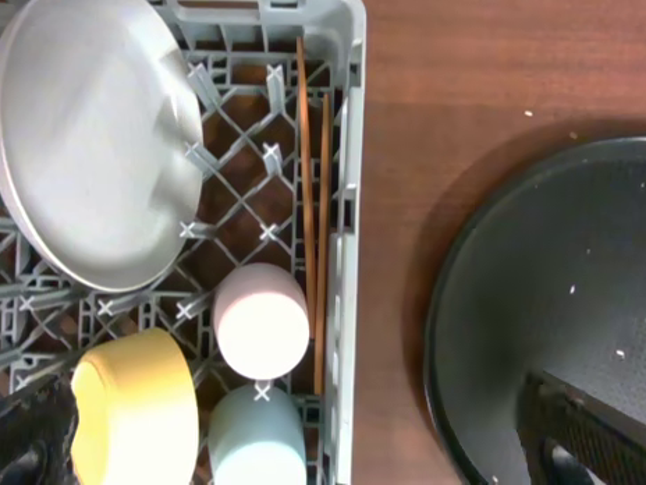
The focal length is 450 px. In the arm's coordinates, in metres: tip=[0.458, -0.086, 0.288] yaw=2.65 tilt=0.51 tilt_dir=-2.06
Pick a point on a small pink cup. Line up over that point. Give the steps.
Small pink cup: pixel (261, 318)
Where the gripper would land: (296, 306)
Offset right in the image ≈ -0.022 m
Offset up in the image ≈ -0.008 m
Image right, in the arm's axes = (cos(yaw), sin(yaw)) = (cos(2.65), sin(2.65)) = (-0.882, 0.472)
Image up, in the arm's axes = (-sin(yaw), cos(yaw)) = (-0.472, -0.882)
Move = offset right × image right + offset up × image up = -0.022 × (-0.882, 0.472) + (-0.008) × (-0.472, -0.882) = (0.023, -0.003) m
New position = tip + move = (0.458, -0.086) + (0.023, -0.003) = (0.481, -0.089) m
Distance to move = √(0.023² + (-0.003)²) = 0.023 m
Lined up before the move (within 0.02 m)? 0.023 ≥ 0.02, so no
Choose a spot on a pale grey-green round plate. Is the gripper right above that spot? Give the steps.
Pale grey-green round plate: pixel (91, 137)
Where the gripper would land: (296, 306)
Offset right in the image ≈ -0.126 m
Offset up in the image ≈ 0.102 m
Image right, in the arm's axes = (cos(yaw), sin(yaw)) = (cos(2.65), sin(2.65)) = (-0.882, 0.472)
Image up, in the arm's axes = (-sin(yaw), cos(yaw)) = (-0.472, -0.882)
Move = offset right × image right + offset up × image up = -0.126 × (-0.882, 0.472) + 0.102 × (-0.472, -0.882) = (0.063, -0.149) m
New position = tip + move = (0.458, -0.086) + (0.063, -0.149) = (0.521, -0.235) m
Distance to move = √(0.063² + (-0.149)²) = 0.162 m
Lined up (within 0.02 m)? 0.162 ≥ 0.02, so no
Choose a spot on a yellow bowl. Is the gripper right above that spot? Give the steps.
Yellow bowl: pixel (138, 416)
Where the gripper would land: (296, 306)
Offset right in the image ≈ -0.094 m
Offset up in the image ≈ -0.066 m
Image right, in the arm's axes = (cos(yaw), sin(yaw)) = (cos(2.65), sin(2.65)) = (-0.882, 0.472)
Image up, in the arm's axes = (-sin(yaw), cos(yaw)) = (-0.472, -0.882)
Move = offset right × image right + offset up × image up = -0.094 × (-0.882, 0.472) + (-0.066) × (-0.472, -0.882) = (0.114, 0.014) m
New position = tip + move = (0.458, -0.086) + (0.114, 0.014) = (0.572, -0.072) m
Distance to move = √(0.114² + 0.014²) = 0.115 m
Lined up (within 0.02 m)? 0.115 ≥ 0.02, so no
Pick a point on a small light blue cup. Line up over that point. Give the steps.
Small light blue cup: pixel (258, 436)
Where the gripper would land: (296, 306)
Offset right in the image ≈ -0.023 m
Offset up in the image ≈ -0.085 m
Image right, in the arm's axes = (cos(yaw), sin(yaw)) = (cos(2.65), sin(2.65)) = (-0.882, 0.472)
Image up, in the arm's axes = (-sin(yaw), cos(yaw)) = (-0.472, -0.882)
Move = offset right × image right + offset up × image up = -0.023 × (-0.882, 0.472) + (-0.085) × (-0.472, -0.882) = (0.060, 0.064) m
New position = tip + move = (0.458, -0.086) + (0.060, 0.064) = (0.518, -0.022) m
Distance to move = √(0.060² + 0.064²) = 0.088 m
Lined up before the move (within 0.02 m)? 0.088 ≥ 0.02, so no
